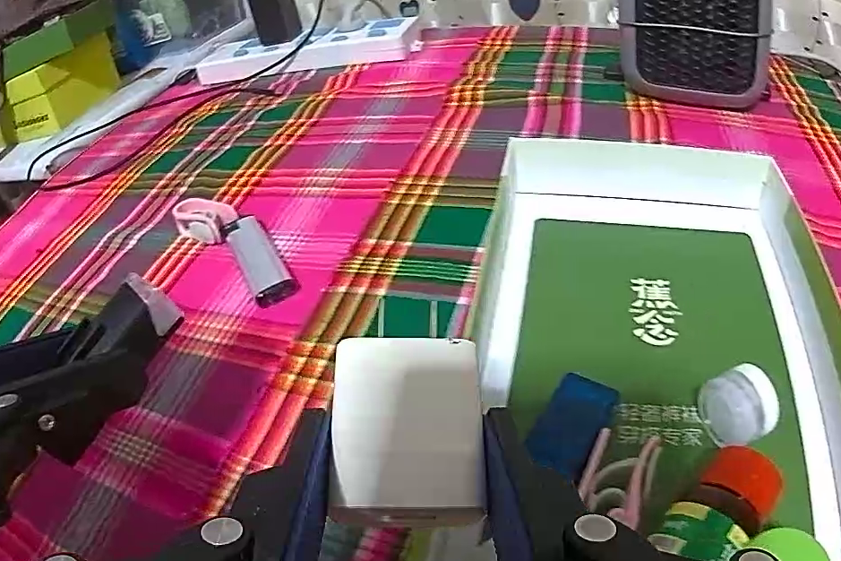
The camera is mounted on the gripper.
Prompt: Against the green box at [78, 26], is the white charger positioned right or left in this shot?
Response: right

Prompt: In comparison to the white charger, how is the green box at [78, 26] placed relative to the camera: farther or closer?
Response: farther

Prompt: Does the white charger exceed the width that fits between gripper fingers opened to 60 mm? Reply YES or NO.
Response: NO

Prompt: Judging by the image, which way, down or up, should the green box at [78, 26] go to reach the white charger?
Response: down

